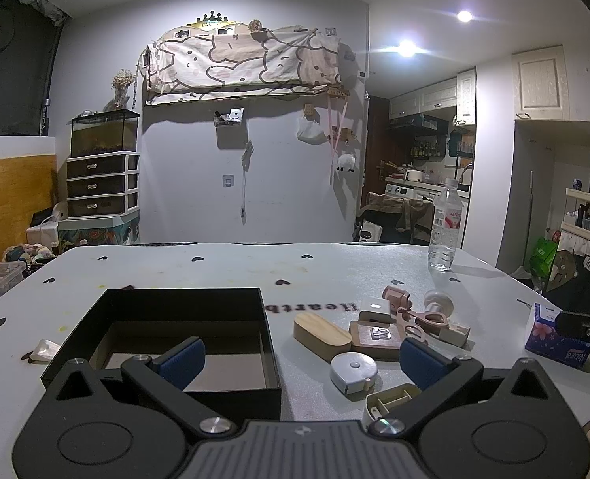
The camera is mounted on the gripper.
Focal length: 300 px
**Question:** Are the camera and the small beige case at (389,401) separated by more than 10cm? Answer n/a if you can't see it.
**Answer:** yes

**Question:** Point to a white tape measure. Answer n/a if you can't see it.
**Answer:** (353,371)

**Question:** What's the z-distance of point (133,145) from the camera in centimetres? Roughly is fine.
**Answer:** 122cm

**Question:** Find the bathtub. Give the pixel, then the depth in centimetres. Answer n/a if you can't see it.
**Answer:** n/a

**Question:** What distance separates point (299,124) from the camera in centimetres? Roughly is fine.
**Answer:** 137cm

